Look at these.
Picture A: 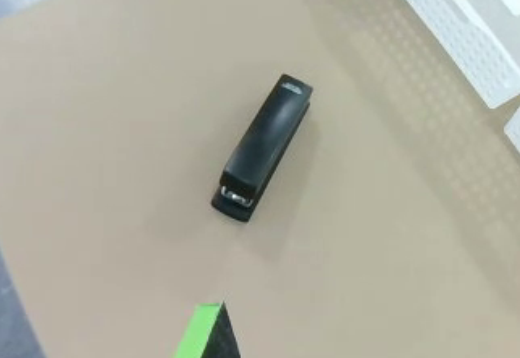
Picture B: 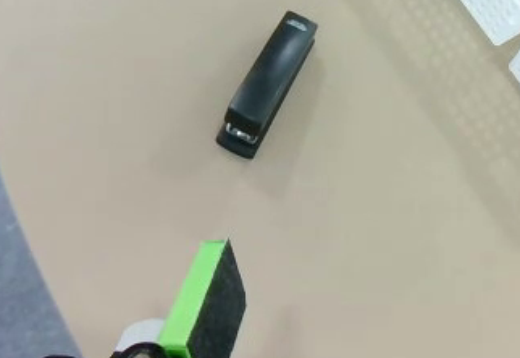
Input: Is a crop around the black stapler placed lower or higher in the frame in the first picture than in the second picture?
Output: Lower
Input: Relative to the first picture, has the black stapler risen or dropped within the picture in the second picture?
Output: Risen
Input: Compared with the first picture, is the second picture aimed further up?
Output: No
